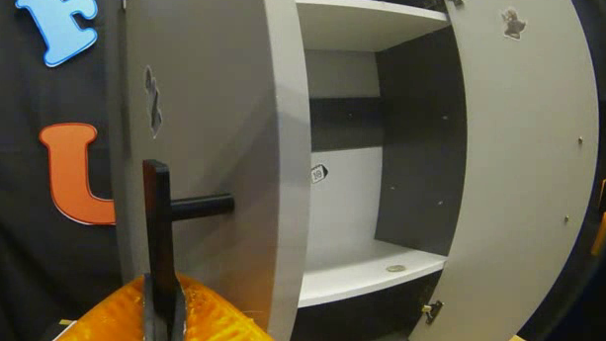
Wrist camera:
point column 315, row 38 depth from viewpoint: 513 mm
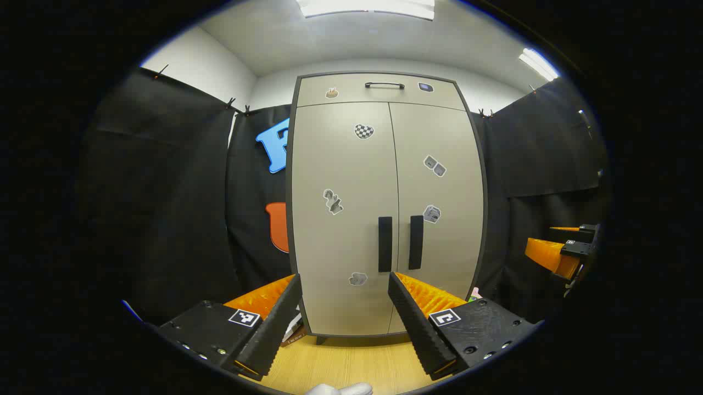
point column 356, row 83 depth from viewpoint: 394 mm
